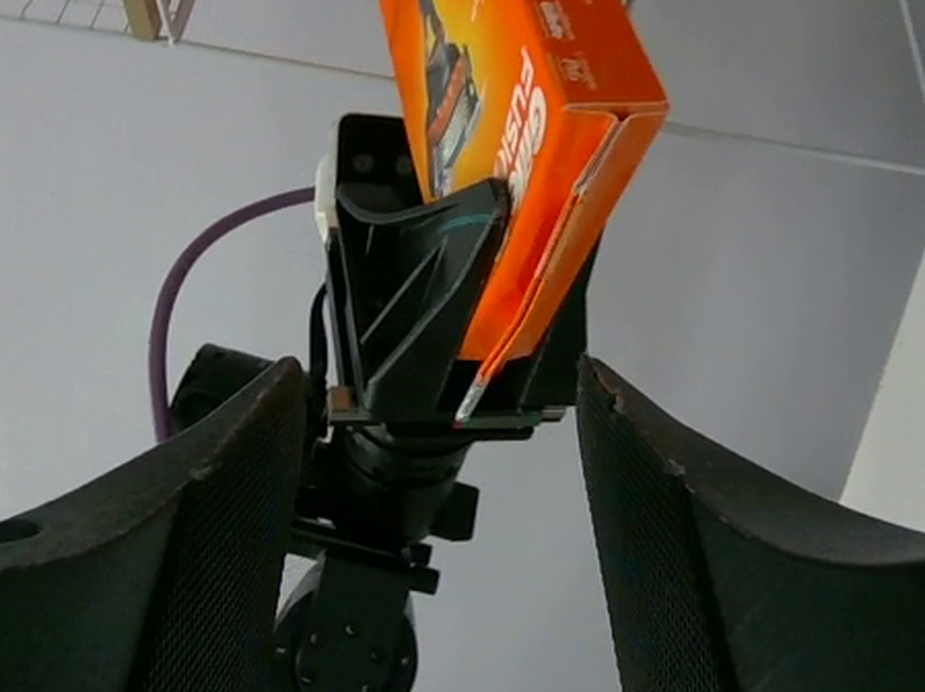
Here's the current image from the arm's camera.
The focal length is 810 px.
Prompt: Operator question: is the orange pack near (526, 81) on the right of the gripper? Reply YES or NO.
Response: YES

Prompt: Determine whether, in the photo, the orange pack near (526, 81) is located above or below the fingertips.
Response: above

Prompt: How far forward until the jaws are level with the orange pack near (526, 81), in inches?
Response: 2.8 in

